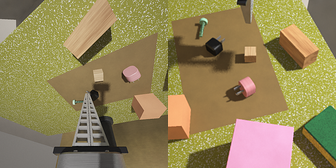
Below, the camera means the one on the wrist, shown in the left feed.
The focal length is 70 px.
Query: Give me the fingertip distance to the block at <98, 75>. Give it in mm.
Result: about 64 mm
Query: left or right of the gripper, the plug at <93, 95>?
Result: right
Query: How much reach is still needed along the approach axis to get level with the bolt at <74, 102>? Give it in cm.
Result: about 7 cm
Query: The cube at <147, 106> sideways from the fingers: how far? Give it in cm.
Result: 20 cm to the right
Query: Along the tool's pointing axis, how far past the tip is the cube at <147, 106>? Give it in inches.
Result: about 1 in
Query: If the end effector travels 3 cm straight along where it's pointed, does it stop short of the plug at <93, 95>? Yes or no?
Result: yes
